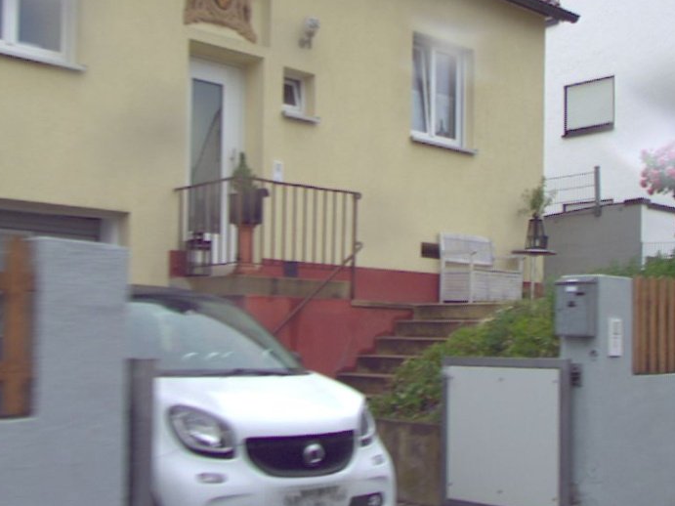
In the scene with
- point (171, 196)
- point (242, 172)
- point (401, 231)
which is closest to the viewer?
point (171, 196)

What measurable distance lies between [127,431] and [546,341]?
393cm

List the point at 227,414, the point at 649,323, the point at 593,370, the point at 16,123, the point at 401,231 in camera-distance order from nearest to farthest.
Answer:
the point at 227,414
the point at 593,370
the point at 649,323
the point at 16,123
the point at 401,231

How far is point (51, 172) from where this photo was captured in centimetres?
881

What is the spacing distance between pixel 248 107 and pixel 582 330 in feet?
17.9

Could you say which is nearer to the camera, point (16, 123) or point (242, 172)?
point (16, 123)

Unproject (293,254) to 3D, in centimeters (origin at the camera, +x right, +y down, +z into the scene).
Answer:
(-49, 2, 1062)

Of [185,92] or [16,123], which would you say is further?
[185,92]

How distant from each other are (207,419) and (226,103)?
6261 millimetres

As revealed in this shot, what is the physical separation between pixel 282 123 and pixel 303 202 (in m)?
0.87

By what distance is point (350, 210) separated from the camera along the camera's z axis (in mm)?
11444

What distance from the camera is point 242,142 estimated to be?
35.4 feet

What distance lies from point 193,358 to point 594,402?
2652mm

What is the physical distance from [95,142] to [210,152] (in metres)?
1.64

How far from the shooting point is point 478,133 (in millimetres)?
13097

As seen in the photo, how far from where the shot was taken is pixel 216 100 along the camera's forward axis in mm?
10608

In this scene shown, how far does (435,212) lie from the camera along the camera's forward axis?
489 inches

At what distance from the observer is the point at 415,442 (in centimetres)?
731

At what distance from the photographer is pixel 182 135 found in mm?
9817

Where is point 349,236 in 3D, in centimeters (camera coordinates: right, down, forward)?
(13, -18, 1141)

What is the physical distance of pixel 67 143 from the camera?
8.94 meters

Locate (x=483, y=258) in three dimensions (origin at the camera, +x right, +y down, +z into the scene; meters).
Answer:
(1.90, 0.08, 12.92)

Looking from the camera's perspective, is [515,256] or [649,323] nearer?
[649,323]
